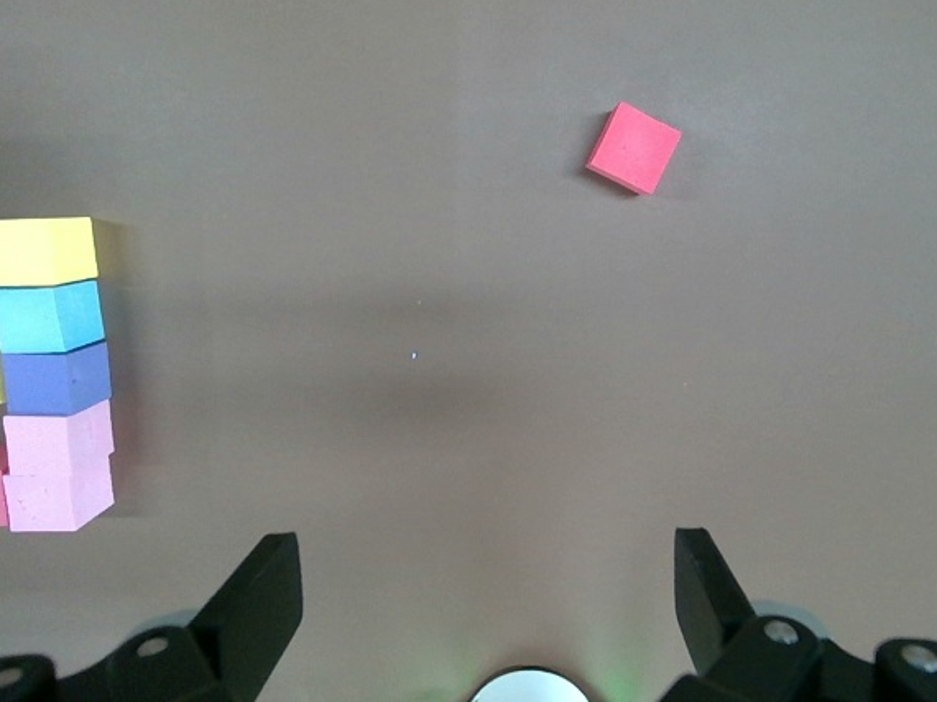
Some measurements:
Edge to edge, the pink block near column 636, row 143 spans 6 centimetres.
